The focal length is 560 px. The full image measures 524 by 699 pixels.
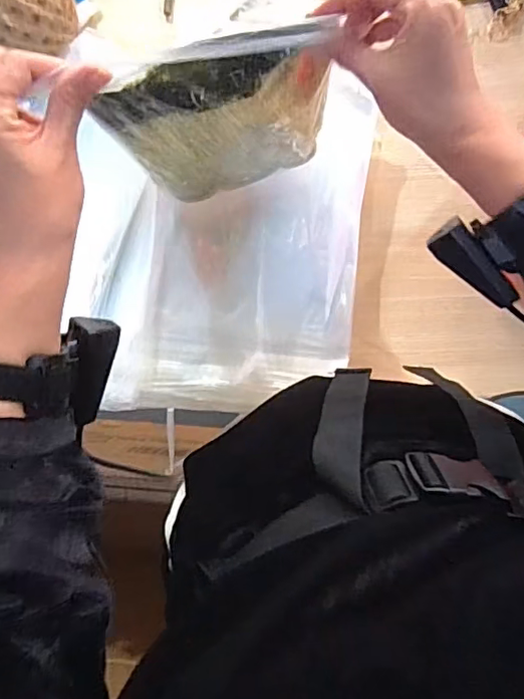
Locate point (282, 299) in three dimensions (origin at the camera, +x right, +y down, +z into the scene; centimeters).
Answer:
(2.4, -5.8, 63.4)

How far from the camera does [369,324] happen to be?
71.4 cm

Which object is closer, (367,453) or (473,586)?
(473,586)

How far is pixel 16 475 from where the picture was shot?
333mm

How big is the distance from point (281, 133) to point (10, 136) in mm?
227

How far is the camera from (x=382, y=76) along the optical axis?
34.8 cm

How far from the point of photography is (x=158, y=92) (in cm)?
37.2

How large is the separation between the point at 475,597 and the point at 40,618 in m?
0.23

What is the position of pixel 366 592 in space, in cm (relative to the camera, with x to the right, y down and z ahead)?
(5.0, 11.4, 28.2)

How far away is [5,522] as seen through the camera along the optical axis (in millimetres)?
328

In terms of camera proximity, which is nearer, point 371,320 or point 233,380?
point 233,380

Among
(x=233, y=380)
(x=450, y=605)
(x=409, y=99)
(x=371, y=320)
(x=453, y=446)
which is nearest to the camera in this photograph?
(x=450, y=605)

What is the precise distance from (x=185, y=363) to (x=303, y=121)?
29.6cm

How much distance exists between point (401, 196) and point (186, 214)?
271 millimetres

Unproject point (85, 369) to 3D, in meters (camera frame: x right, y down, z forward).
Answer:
(-0.120, 0.012, 0.393)

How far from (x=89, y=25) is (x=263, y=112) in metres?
0.46

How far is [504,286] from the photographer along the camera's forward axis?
0.39 metres

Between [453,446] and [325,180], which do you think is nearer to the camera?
[453,446]

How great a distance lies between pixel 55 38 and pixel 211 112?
0.40 meters

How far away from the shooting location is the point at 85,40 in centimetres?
68.3

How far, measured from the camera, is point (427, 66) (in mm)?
328

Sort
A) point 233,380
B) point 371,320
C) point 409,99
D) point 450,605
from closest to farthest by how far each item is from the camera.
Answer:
1. point 450,605
2. point 409,99
3. point 233,380
4. point 371,320

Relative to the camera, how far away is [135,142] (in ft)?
1.34
